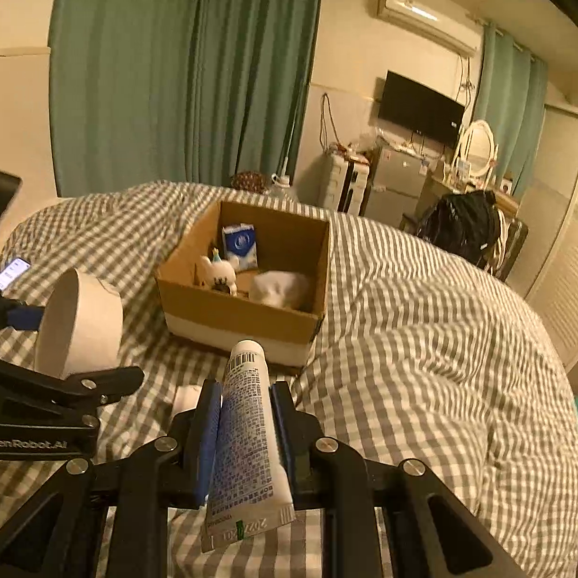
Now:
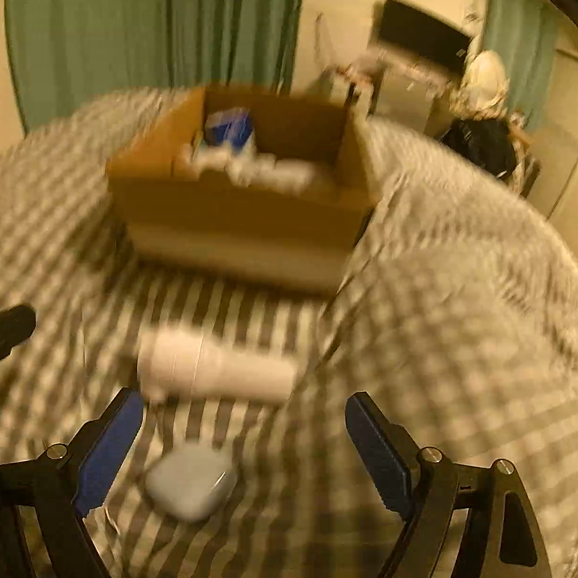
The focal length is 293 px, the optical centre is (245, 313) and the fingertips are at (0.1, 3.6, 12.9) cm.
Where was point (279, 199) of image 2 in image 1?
[264, 310]
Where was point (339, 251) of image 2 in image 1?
[302, 344]
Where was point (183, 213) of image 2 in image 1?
[205, 313]
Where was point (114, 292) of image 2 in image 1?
[151, 359]
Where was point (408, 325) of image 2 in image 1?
[342, 390]
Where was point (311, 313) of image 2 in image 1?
[285, 381]
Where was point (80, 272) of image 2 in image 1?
[129, 341]
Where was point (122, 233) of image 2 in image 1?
[157, 315]
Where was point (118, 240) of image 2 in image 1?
[154, 320]
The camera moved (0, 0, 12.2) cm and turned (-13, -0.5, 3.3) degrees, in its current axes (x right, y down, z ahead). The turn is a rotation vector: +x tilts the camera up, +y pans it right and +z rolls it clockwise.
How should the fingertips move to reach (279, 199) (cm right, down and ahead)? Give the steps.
Match in image 1: (264, 310)
Lens distortion: too large to triangulate
Depth by eye ~ 15.6 cm
Right of the camera ~ 1.9 cm
Down from the camera ~ -6.4 cm
From the fingertips = (right, down, depth) - fingertips = (1.9, -6.4, 15.6) - (0.1, 3.6, 12.9) = (1.8, -10.0, 2.7) cm
Between the fingers? no
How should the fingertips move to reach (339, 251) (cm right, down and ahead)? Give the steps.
Match in image 1: (302, 344)
Lens distortion: too large to triangulate
Depth by eye ~ 17.8 cm
Right of the camera ~ 6.1 cm
Down from the camera ~ -4.0 cm
From the fingertips = (right, down, depth) - fingertips = (6.1, -4.0, 17.8) - (0.1, 3.6, 12.9) = (6.0, -7.6, 4.9) cm
Between the fingers? no
